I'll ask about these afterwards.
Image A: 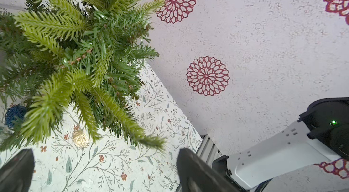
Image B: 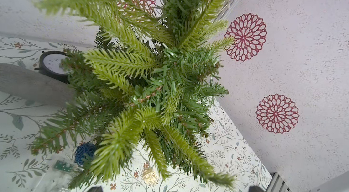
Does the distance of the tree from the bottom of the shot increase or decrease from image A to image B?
decrease
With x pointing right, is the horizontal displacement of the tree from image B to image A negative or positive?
negative
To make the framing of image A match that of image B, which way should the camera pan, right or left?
left
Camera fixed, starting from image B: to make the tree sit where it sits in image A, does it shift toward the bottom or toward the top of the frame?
toward the top
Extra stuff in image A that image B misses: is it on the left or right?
right
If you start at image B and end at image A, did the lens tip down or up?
down
